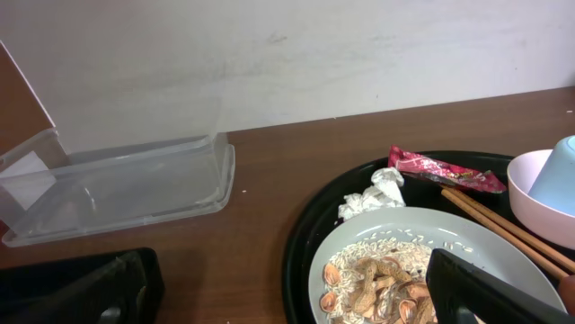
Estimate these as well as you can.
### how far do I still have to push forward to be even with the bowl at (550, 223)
141 mm

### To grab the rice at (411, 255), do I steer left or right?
right

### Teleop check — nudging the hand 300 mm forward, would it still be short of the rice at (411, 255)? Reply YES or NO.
NO

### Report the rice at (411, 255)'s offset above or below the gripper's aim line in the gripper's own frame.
down by 126 mm

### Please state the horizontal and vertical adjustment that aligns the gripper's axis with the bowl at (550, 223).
right by 238 mm, down by 93 mm

